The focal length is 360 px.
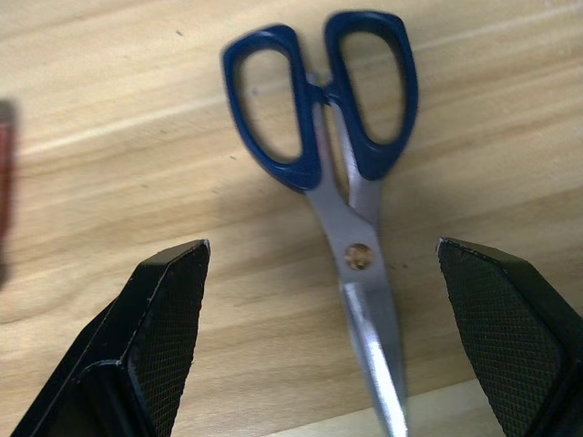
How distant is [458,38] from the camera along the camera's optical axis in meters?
0.166

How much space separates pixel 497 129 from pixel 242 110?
113mm

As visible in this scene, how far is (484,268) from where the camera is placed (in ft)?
0.263

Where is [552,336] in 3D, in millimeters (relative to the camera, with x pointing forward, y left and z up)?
(60, -44, -20)

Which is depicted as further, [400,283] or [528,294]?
[400,283]

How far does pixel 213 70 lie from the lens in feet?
0.569

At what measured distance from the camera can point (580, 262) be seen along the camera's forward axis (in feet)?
0.452

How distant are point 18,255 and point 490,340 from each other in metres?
0.185

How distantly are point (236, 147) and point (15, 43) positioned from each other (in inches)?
5.36

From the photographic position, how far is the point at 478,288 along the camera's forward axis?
0.082 m

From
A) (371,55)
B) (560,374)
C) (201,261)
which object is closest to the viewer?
(560,374)

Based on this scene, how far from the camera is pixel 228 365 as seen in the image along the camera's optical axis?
141 mm

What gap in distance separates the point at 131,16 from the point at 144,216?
4.28 inches

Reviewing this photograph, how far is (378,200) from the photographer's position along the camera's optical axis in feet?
0.487

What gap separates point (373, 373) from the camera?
0.134m

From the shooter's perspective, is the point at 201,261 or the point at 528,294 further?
the point at 201,261

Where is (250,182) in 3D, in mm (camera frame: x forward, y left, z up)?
(158, 18, 16)

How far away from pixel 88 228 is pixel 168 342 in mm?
111

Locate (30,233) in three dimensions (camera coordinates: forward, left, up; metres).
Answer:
(0.161, 0.118, -0.007)

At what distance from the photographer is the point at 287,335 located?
14.1 cm

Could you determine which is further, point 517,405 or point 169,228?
point 169,228

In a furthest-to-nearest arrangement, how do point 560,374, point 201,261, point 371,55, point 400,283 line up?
point 371,55, point 400,283, point 201,261, point 560,374

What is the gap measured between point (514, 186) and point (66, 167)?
19.9 cm
